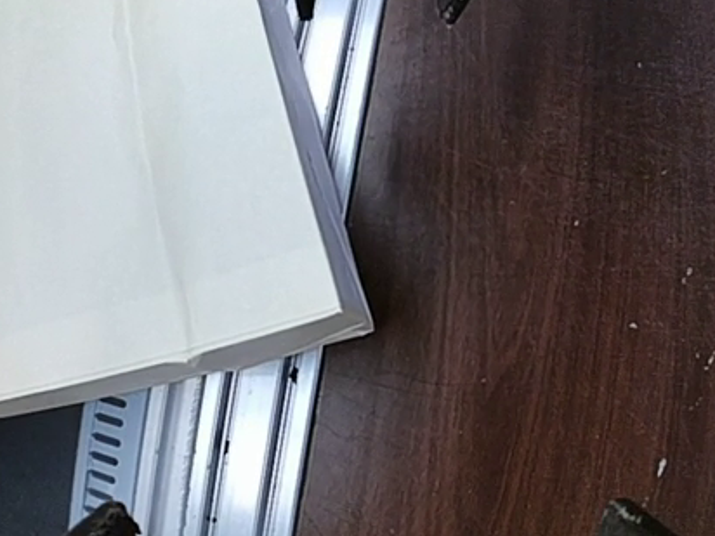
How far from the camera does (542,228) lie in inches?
11.53

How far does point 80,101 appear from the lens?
20.3cm

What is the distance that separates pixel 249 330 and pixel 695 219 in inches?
9.61

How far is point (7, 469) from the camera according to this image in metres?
0.30

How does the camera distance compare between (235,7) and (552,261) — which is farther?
(552,261)

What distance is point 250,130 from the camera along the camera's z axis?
0.627 feet

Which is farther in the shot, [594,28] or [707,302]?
[594,28]

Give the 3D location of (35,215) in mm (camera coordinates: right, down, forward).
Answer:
(-120, -18, 197)

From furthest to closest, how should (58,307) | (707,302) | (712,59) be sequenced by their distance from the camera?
(712,59) → (707,302) → (58,307)

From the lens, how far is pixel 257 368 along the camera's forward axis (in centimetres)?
29.6

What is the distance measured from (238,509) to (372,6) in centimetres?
29.0

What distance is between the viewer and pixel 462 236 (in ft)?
0.97

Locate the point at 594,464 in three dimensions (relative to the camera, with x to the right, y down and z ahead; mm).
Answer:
(119, 100, 271)

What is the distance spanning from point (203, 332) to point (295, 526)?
14.9 centimetres

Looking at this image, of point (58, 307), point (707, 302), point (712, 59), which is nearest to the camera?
point (58, 307)

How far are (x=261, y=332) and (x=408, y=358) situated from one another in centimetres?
12.4

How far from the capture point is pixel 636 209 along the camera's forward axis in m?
0.29

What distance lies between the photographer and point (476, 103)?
30.8 centimetres

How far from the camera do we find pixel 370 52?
1.045ft

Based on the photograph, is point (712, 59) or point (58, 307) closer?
point (58, 307)

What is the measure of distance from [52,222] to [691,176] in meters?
0.31

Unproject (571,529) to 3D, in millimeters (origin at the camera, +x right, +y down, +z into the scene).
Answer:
(108, 134, 266)

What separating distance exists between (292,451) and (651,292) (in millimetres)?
202
